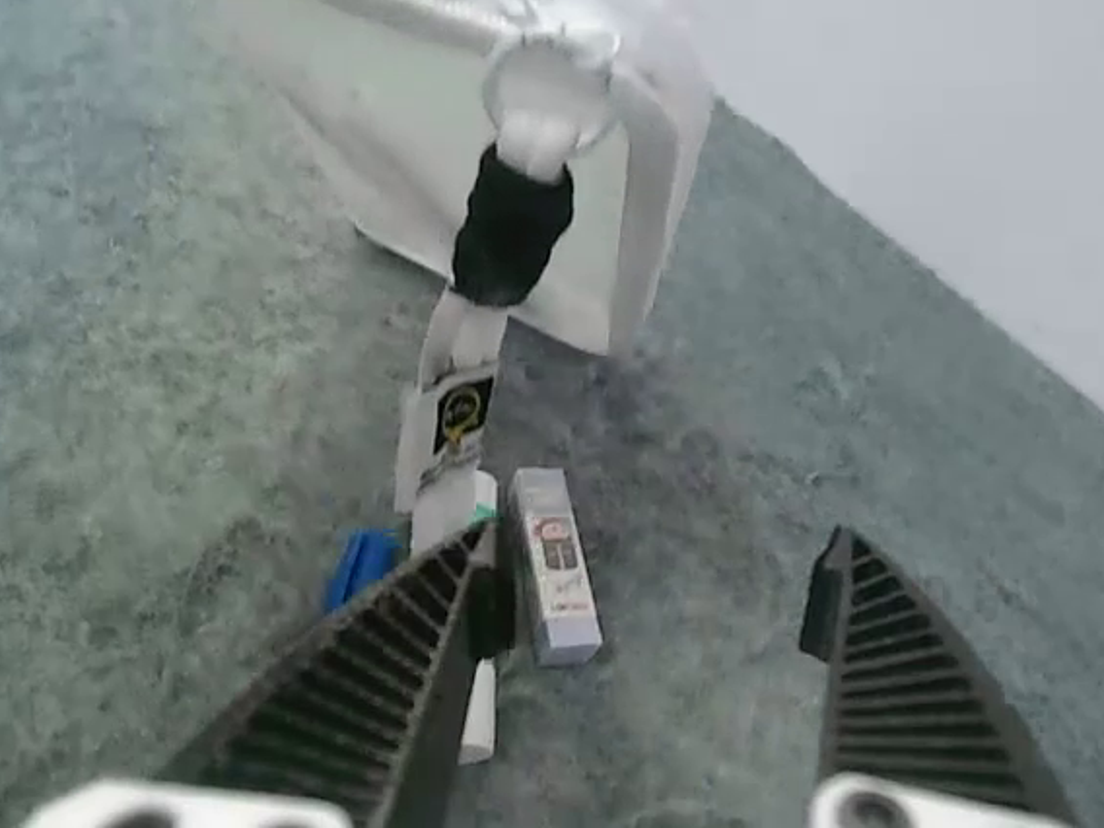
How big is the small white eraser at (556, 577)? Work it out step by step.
Real span ≈ 5.9 cm
Opposite edges: (539, 470), (571, 663)
Span in the image = sqrt((571 - 539)^2 + (663 - 470)^2) = 196 px
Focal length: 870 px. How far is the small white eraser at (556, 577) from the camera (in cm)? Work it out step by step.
Depth = focal length * real span / span in the image = 870 * 5.9 / 196 = 26.2 cm
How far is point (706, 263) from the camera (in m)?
0.405
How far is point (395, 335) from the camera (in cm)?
31.1
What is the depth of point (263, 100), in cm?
37.4
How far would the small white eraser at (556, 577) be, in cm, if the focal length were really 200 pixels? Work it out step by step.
Depth = focal length * real span / span in the image = 200 * 5.9 / 196 = 6.0 cm
